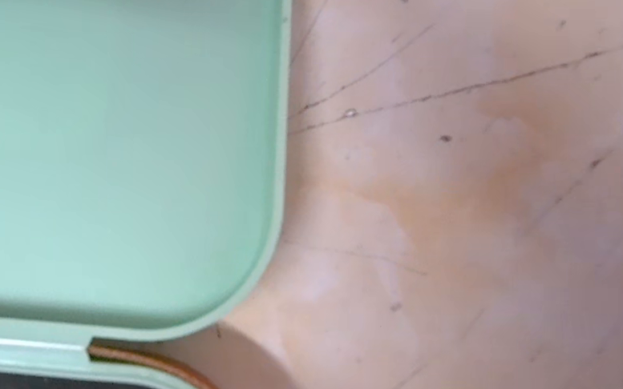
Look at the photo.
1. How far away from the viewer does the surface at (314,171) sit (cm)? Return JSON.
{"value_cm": 12.2}
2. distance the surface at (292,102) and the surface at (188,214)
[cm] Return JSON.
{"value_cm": 3.3}
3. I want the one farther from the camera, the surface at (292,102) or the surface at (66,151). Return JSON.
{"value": "surface at (292,102)"}
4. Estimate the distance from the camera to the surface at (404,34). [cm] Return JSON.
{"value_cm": 13.3}
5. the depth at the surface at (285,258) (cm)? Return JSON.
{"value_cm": 11.7}
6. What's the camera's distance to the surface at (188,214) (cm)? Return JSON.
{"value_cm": 10.8}
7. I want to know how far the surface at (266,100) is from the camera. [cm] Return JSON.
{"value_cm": 11.7}
